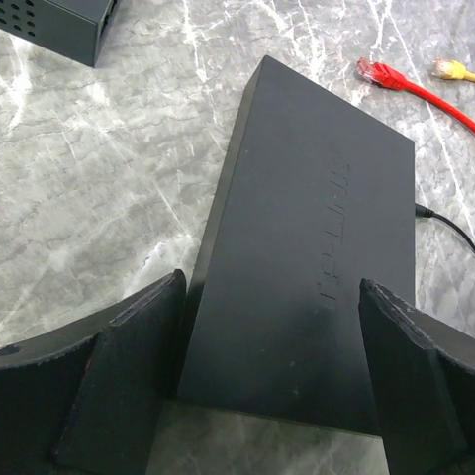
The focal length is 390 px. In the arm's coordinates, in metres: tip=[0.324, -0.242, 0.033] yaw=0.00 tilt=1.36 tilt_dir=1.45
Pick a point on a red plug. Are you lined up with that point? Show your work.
Red plug: pixel (377, 73)
Where the gripper would land if lowered vertically: (271, 286)
Error right in the image ≈ 0.079 m
Error up in the image ≈ 0.167 m
Image right, in the arm's axes = (cos(yaw), sin(yaw)) = (cos(0.00), sin(0.00)) = (1.000, 0.000)
Image up, in the arm's axes = (-sin(yaw), cos(yaw)) = (0.000, 1.000)
Move = error right * image right + error up * image up = 0.079 * (1.000, 0.000) + 0.167 * (0.000, 1.000) = (0.079, 0.167) m
Target = tip + move = (0.324, -0.242) + (0.079, 0.167) = (0.403, -0.075) m
Length of the move = sqrt(0.079^2 + 0.167^2) = 0.185 m
Lined up (within 0.02 m)? 0.185 >= 0.02, so no
